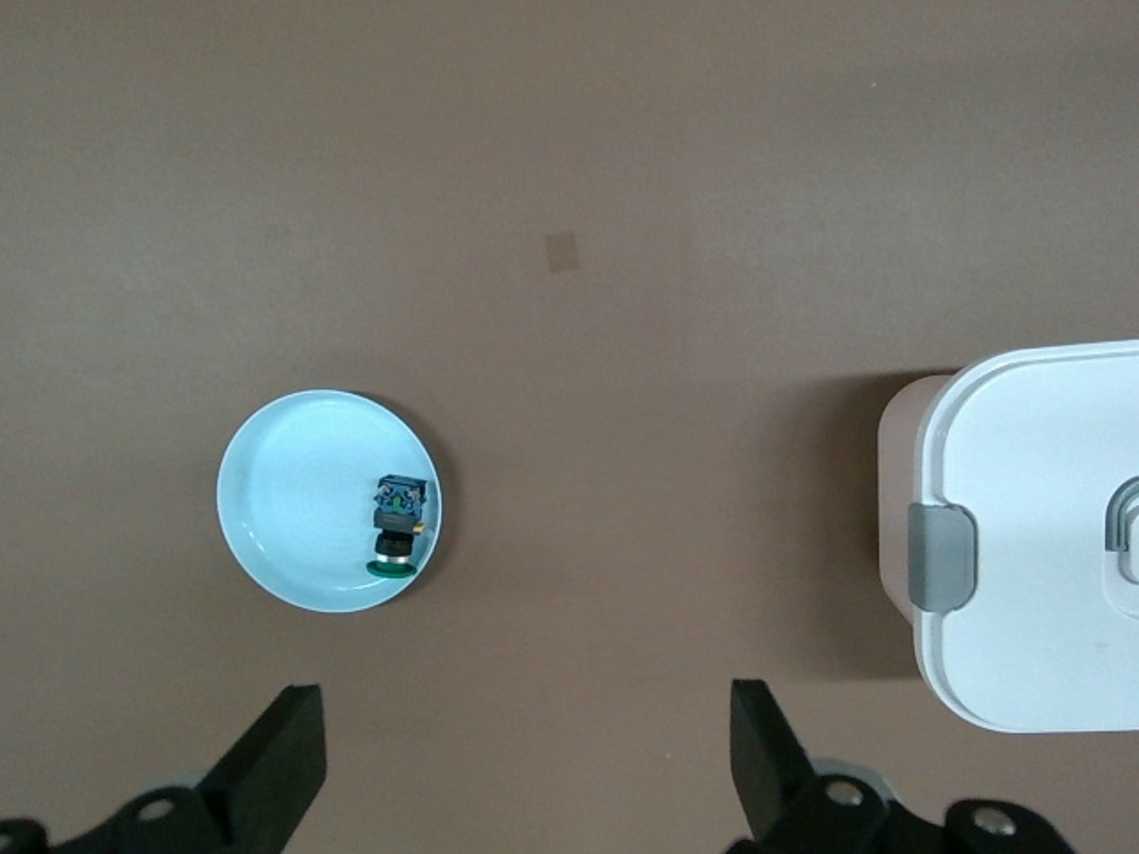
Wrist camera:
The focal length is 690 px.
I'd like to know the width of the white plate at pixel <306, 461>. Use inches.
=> 7.2
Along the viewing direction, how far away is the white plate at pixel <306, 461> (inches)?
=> 22.3
